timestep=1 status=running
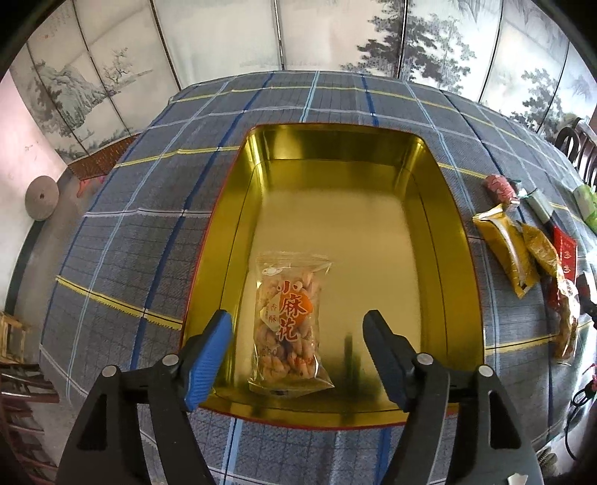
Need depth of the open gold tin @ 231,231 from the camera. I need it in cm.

The depth of the open gold tin @ 231,231 is 18.2 cm.

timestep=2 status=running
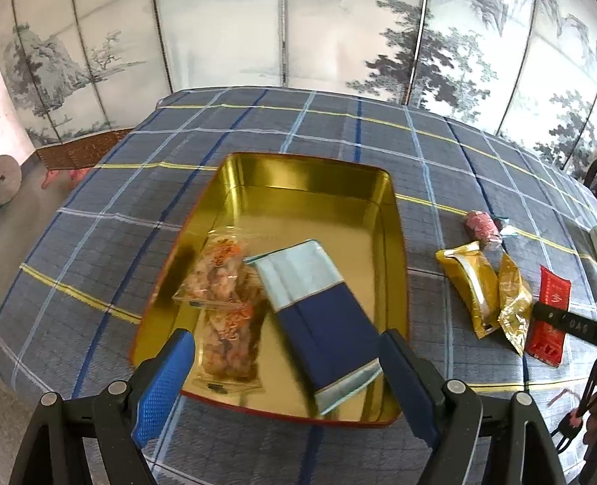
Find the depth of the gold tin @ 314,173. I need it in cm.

The scene depth at the gold tin @ 314,173 is 28.0 cm.

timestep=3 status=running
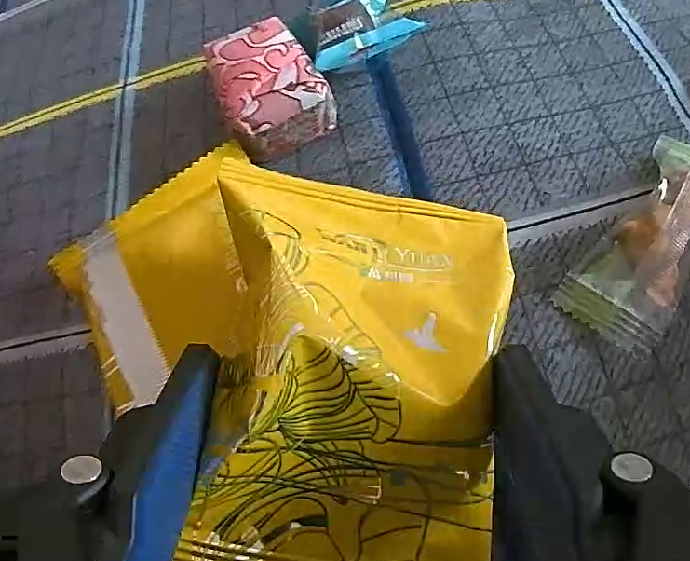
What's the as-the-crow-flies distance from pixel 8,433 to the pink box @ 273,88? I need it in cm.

Measured point to point, pixel 8,433 and the pink box @ 273,88 are 14.3 cm apart.

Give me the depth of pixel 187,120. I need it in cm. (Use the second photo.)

The photo places pixel 187,120 at a depth of 44.3 cm.

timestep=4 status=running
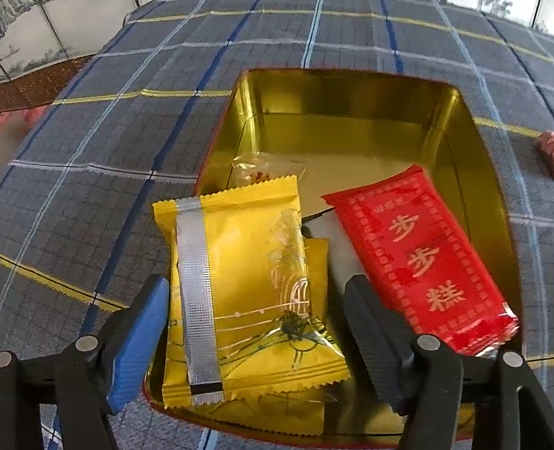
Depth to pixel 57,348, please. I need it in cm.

The depth of pixel 57,348 is 16.9 cm.

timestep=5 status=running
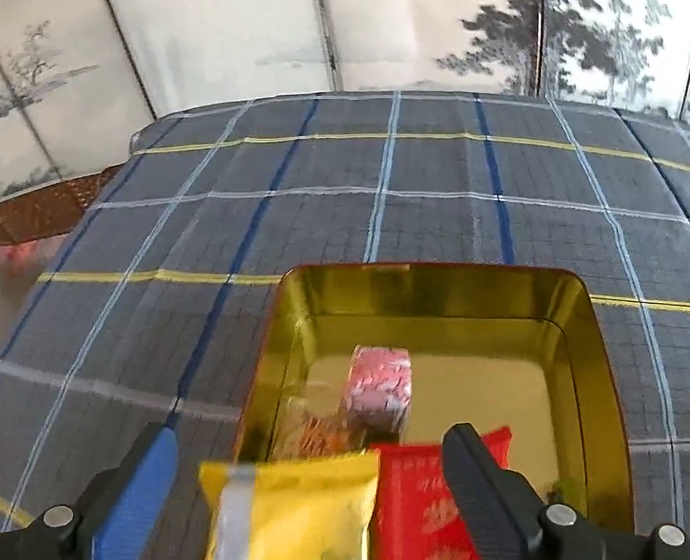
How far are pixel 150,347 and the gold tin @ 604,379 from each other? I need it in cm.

In the real scene, pixel 150,347 and the gold tin @ 604,379 are separated by 28.5 cm, point to point.

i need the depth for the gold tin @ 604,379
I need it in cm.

The camera is separated from the gold tin @ 604,379 by 17.8 cm.

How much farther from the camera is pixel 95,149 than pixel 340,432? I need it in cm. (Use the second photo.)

Measured from the camera, pixel 95,149 sits behind pixel 340,432 by 108.0 cm.

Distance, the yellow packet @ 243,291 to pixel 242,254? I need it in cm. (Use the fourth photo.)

The actual distance between the yellow packet @ 243,291 and pixel 242,254 is close to 1.6 cm.

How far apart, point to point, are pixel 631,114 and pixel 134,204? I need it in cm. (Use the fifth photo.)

In the real scene, pixel 631,114 and pixel 134,204 are separated by 64.1 cm, point to point.

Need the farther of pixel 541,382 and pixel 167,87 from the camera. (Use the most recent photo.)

Depth comparison of pixel 541,382 and pixel 167,87: the farther is pixel 167,87.

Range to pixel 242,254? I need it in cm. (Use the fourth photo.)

The photo places pixel 242,254 at a depth of 13.3 cm.

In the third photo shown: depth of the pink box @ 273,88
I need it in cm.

By my estimate, the pink box @ 273,88 is 17.2 cm from the camera.

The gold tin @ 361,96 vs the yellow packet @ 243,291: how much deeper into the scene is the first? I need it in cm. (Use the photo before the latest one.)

The distance from the camera to the gold tin @ 361,96 minus the distance to the yellow packet @ 243,291 comes out to 10.5 cm.

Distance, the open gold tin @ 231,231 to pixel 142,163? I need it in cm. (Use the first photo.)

Taking depth into account, the open gold tin @ 231,231 and pixel 142,163 are 24.3 cm apart.

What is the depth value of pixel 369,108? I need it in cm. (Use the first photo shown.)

The camera sees pixel 369,108 at a depth of 30.3 cm.

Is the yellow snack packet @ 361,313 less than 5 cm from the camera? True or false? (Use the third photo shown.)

False.

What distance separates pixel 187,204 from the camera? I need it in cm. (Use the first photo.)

The range from the camera to pixel 187,204 is 22.2 cm.

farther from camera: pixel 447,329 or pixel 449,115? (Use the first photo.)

Ranking pixel 447,329 and pixel 449,115 by depth, the farther comes out as pixel 449,115.

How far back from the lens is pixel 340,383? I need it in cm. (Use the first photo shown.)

The camera is separated from pixel 340,383 by 13.6 cm.

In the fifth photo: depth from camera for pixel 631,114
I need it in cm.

Pixel 631,114 sits 46.0 cm from the camera.

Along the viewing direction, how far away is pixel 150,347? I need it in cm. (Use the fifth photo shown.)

The camera is separated from pixel 150,347 by 27.8 cm.

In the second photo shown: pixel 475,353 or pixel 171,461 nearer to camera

Of pixel 475,353 and pixel 171,461, the camera is closer to pixel 171,461.

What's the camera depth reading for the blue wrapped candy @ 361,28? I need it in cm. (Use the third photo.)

The camera sees the blue wrapped candy @ 361,28 at a depth of 17.8 cm.

